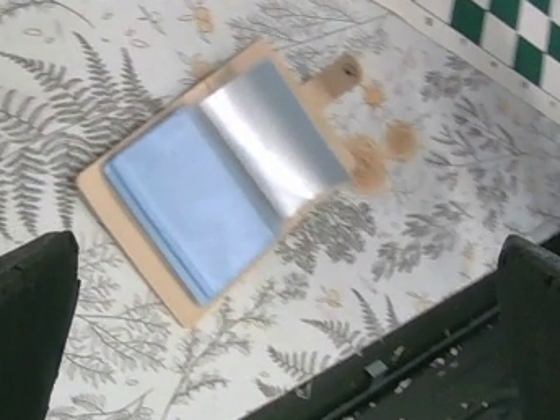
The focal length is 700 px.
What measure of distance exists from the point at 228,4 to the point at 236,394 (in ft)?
0.77

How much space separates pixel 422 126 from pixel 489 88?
87 millimetres

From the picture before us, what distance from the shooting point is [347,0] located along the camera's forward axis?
488mm

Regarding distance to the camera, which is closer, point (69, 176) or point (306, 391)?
point (69, 176)

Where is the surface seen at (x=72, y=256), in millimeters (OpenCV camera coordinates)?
(-43, 9, 147)

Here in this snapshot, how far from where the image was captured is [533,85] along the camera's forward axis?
584 mm

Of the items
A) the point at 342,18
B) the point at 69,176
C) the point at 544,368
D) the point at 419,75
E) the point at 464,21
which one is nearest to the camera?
the point at 544,368

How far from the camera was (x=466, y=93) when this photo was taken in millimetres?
539

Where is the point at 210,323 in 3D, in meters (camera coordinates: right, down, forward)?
(-0.039, 0.063, 0.400)

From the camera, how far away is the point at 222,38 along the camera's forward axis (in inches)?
16.90

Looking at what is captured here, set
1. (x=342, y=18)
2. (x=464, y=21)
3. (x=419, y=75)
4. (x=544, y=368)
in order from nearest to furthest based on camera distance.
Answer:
(x=544, y=368)
(x=342, y=18)
(x=419, y=75)
(x=464, y=21)

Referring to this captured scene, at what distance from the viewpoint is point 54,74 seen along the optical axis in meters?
0.37

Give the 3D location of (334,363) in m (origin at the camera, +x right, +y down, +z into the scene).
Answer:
(0.034, 0.095, 0.442)

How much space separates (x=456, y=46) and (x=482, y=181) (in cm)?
10.8

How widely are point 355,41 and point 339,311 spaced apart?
188 mm

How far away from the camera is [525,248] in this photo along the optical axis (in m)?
0.13

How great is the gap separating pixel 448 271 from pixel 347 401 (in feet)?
0.40

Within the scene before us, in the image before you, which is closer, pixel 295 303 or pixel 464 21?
pixel 295 303

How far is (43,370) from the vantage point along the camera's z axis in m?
0.13

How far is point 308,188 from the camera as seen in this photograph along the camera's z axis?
428 mm

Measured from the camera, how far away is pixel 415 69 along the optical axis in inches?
20.25

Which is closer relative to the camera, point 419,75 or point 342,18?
point 342,18

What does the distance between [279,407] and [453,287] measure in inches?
6.39
